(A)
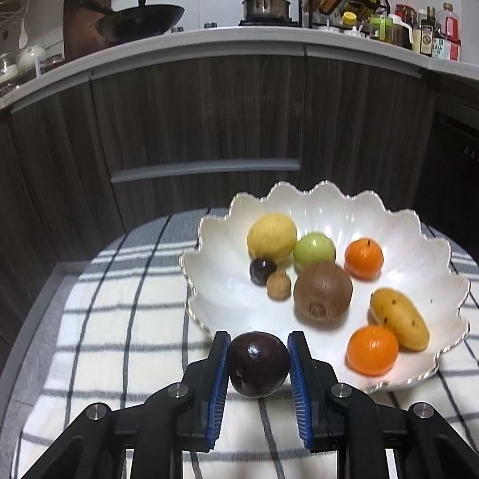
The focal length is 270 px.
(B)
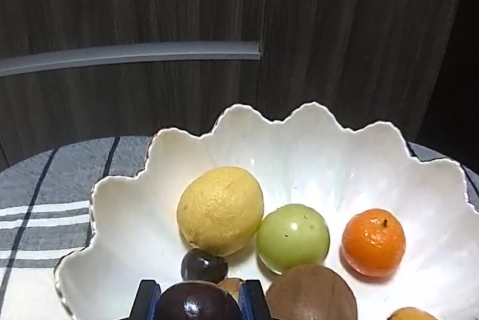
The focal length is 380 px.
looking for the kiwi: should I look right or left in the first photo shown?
right
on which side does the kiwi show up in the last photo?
right
